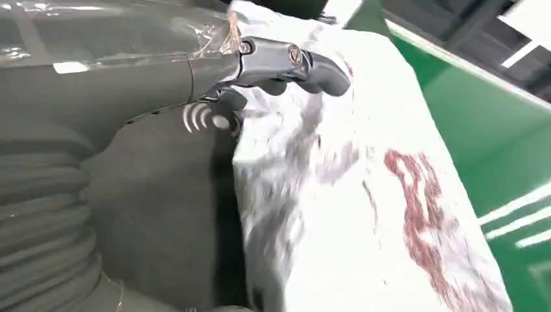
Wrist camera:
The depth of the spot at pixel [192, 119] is 20.1 cm.
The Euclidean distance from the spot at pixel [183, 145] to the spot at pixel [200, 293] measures 9.2 cm.
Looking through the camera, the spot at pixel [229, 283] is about 15.0 cm away.
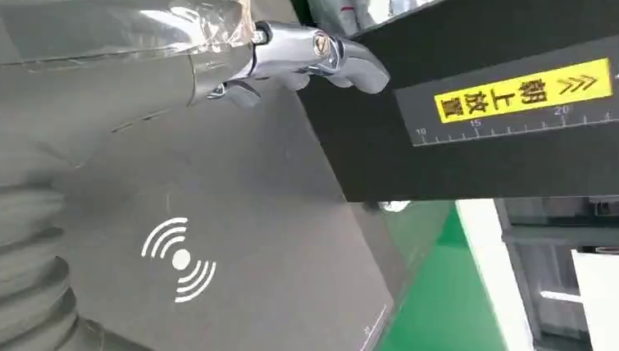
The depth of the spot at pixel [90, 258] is 18.6 cm.
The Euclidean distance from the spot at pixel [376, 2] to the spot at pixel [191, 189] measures 23.9 cm.
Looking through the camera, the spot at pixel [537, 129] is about 21.2 cm away.
